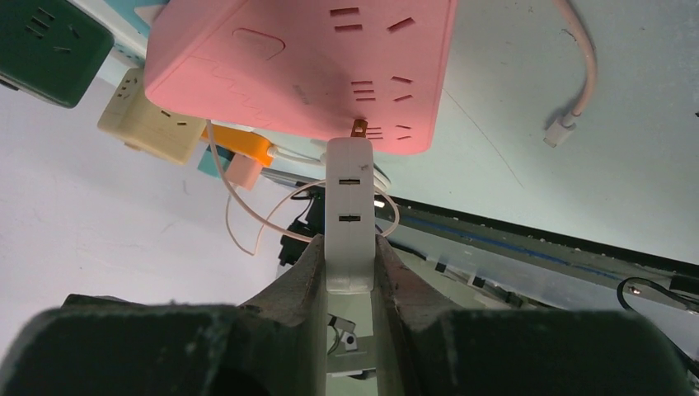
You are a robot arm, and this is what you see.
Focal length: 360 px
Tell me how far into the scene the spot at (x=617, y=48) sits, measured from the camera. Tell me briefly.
11.5 centimeters, roughly.
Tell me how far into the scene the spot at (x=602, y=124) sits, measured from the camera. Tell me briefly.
15.3 centimeters, roughly.
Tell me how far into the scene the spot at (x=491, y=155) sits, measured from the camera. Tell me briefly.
23.0 centimeters, roughly.
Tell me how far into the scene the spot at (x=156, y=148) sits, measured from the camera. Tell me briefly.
26.6 centimeters, roughly.
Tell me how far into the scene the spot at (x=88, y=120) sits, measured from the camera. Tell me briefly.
68.3 centimeters, roughly.
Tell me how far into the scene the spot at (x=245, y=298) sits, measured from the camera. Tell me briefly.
95.9 centimeters, roughly.
